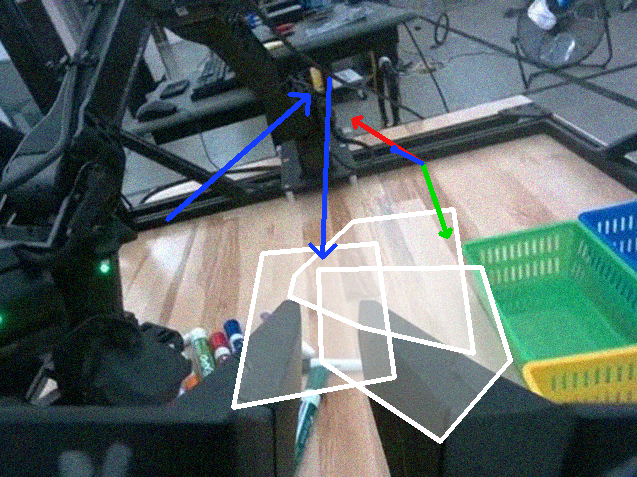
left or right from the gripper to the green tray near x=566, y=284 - right
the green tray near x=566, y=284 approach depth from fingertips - 27.9 cm
